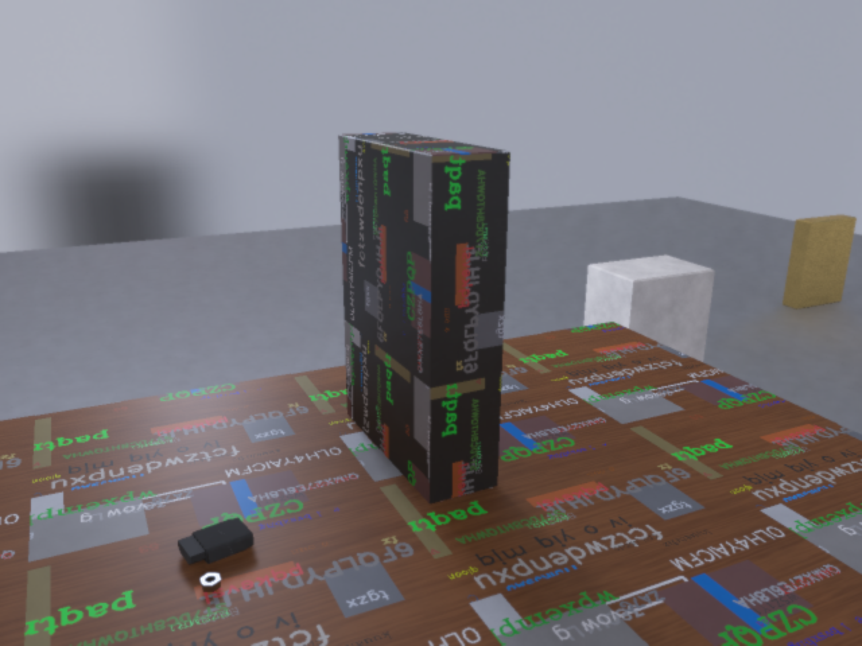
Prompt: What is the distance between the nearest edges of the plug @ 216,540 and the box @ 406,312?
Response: 0.114 m

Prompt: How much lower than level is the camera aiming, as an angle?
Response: 19°

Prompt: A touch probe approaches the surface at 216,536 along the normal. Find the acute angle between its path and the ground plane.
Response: 90°

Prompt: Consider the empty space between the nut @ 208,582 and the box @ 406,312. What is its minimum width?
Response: 0.141 m

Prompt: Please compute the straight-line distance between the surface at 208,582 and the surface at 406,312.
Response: 0.196 m

